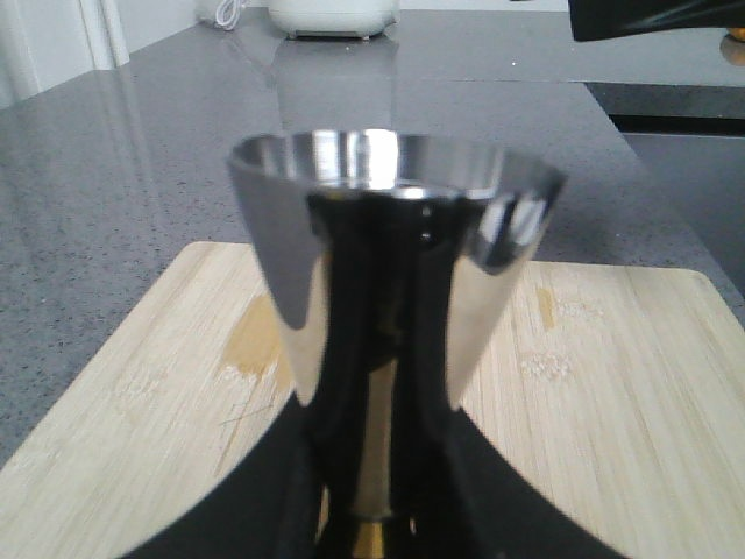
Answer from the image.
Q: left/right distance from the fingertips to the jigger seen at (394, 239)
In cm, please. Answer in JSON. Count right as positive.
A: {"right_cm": 0.2}
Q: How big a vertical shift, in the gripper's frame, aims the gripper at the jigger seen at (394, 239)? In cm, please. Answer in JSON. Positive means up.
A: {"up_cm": 5.3}
